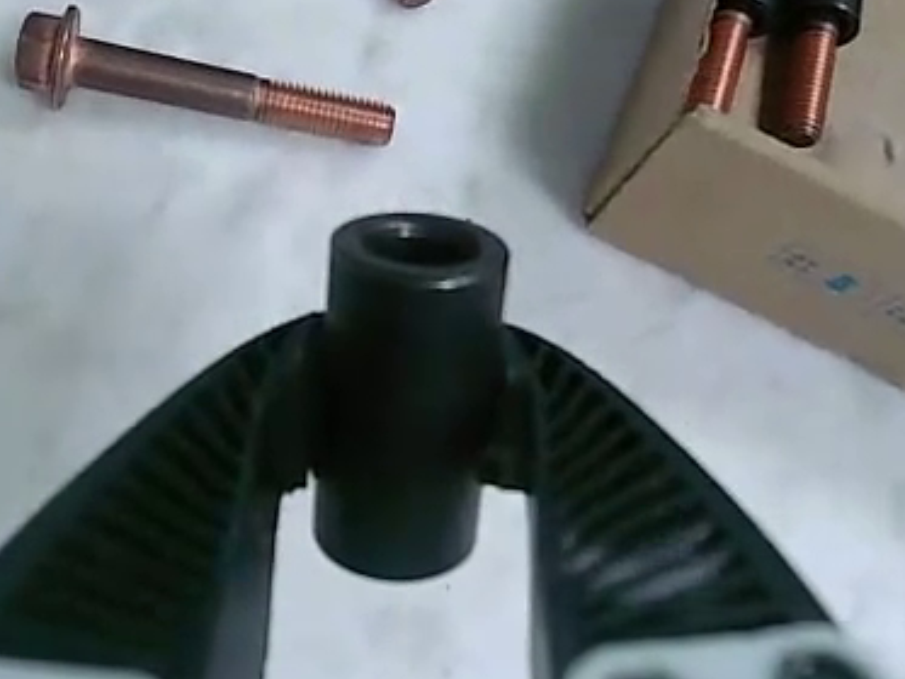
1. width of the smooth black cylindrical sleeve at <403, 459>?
2 centimetres
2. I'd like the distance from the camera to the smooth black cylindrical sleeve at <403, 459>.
12 centimetres
